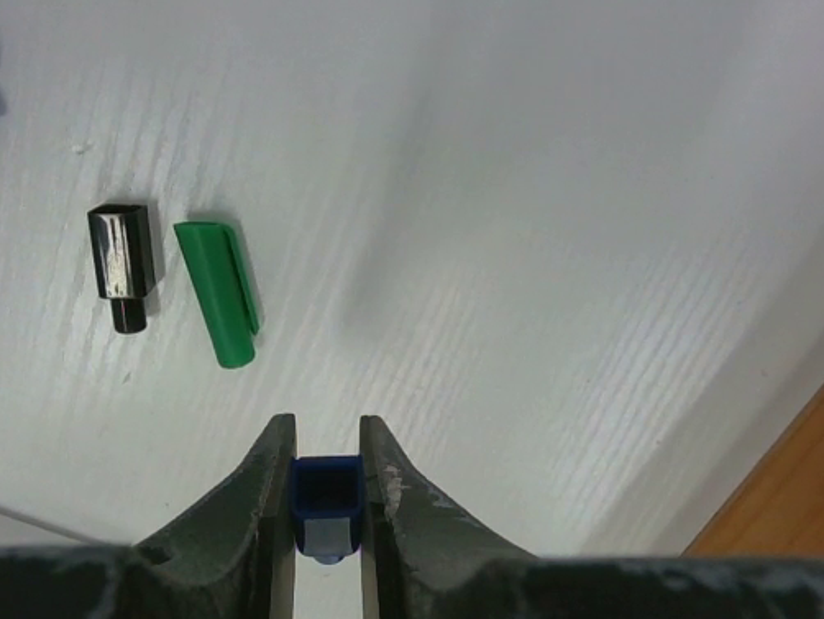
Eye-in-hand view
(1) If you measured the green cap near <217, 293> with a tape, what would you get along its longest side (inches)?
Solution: 1.6 inches.
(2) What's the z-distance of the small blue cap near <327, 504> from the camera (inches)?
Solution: 4.8 inches.
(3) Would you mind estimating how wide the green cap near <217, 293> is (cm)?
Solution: 1.5 centimetres.
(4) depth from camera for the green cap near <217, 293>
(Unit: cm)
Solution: 16.9 centimetres.
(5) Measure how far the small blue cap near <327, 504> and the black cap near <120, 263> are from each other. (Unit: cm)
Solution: 8.6 centimetres.
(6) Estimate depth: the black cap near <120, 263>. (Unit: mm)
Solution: 166 millimetres.
